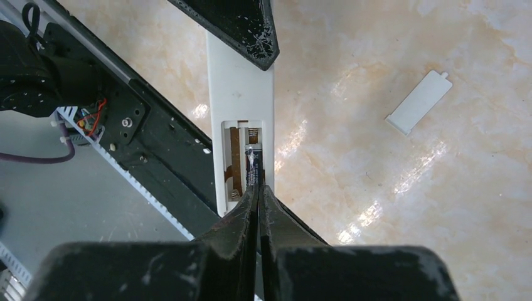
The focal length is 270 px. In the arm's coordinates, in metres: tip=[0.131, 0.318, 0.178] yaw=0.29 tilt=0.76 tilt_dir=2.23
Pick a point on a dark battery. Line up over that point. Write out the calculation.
Dark battery: pixel (253, 148)
Where the gripper would land: (309, 147)
Gap right in the picture ≈ -0.006 m
Gap up in the picture ≈ 0.021 m
Picture right, in the arm's axes = (cos(yaw), sin(yaw)) = (cos(0.29), sin(0.29)) = (0.958, 0.286)
Picture up, in the arm's axes = (-sin(yaw), cos(yaw)) = (-0.286, 0.958)
Move = gap right * picture right + gap up * picture up = -0.006 * (0.958, 0.286) + 0.021 * (-0.286, 0.958) = (-0.012, 0.018) m
Goal = tip + move = (0.131, 0.318) + (-0.012, 0.018) = (0.119, 0.336) m
Length of the move = sqrt((-0.012)^2 + 0.018^2) = 0.022 m
Lined up to begin with (within 0.02 m)? 0.022 >= 0.02, so no
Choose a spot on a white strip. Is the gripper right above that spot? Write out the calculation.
White strip: pixel (435, 86)
Where the gripper would land: (309, 147)
Gap right in the picture ≈ 0.118 m
Gap up in the picture ≈ 0.067 m
Picture right, in the arm's axes = (cos(yaw), sin(yaw)) = (cos(0.29), sin(0.29)) = (0.958, 0.286)
Picture up, in the arm's axes = (-sin(yaw), cos(yaw)) = (-0.286, 0.958)
Move = gap right * picture right + gap up * picture up = 0.118 * (0.958, 0.286) + 0.067 * (-0.286, 0.958) = (0.094, 0.098) m
Goal = tip + move = (0.131, 0.318) + (0.094, 0.098) = (0.225, 0.416) m
Length of the move = sqrt(0.094^2 + 0.098^2) = 0.136 m
Lined up (within 0.02 m)? 0.136 >= 0.02, so no
